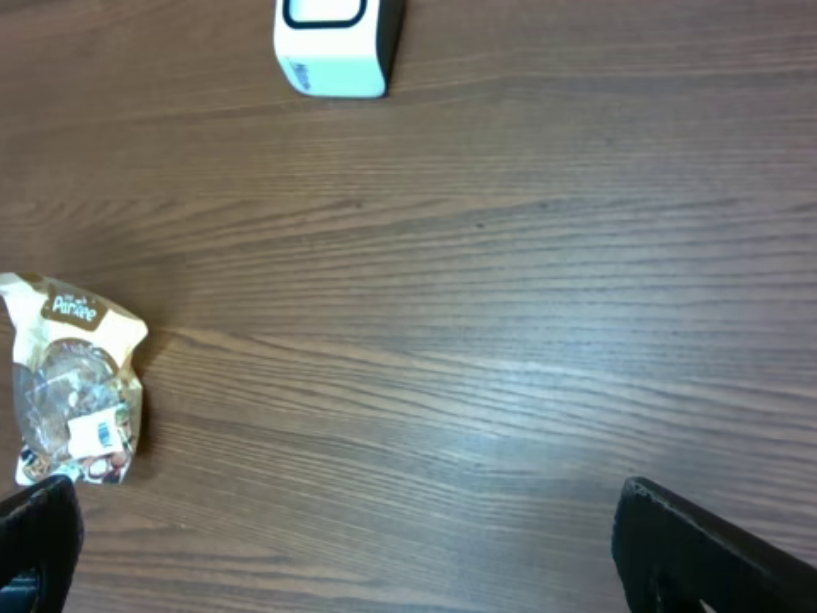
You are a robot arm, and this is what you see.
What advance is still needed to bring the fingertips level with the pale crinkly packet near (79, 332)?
About 327 mm.
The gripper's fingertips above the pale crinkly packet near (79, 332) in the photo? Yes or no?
No.
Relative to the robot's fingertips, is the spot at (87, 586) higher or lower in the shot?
Lower.
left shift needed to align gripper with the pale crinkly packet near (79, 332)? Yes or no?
Yes
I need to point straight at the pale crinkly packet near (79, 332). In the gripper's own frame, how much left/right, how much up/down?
219 mm to the left and 137 mm down.
